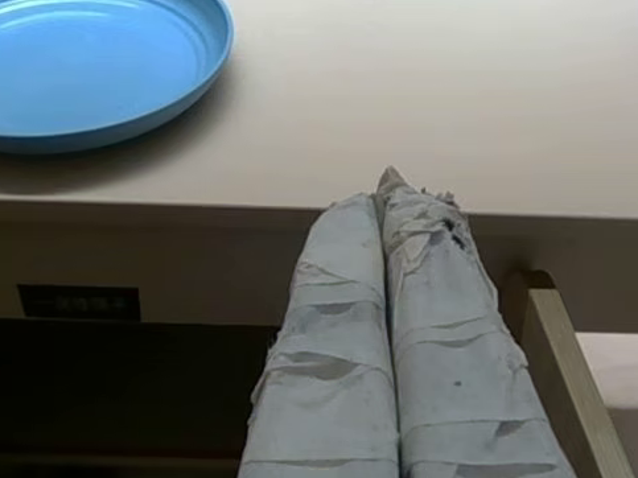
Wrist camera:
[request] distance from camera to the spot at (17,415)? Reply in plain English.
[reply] From where the picture was taken, the spot at (17,415) is about 0.773 m away.
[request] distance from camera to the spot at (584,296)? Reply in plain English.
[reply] From where the picture was taken, the spot at (584,296) is about 0.470 m away.
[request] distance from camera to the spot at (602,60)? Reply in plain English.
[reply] From where the picture was taken, the spot at (602,60) is about 0.541 m away.
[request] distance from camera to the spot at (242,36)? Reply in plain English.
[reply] From where the picture was taken, the spot at (242,36) is about 0.535 m away.
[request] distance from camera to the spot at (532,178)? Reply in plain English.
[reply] From where the picture was taken, the spot at (532,178) is about 0.451 m away.
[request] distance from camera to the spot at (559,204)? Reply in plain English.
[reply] From where the picture was taken, the spot at (559,204) is about 0.437 m away.
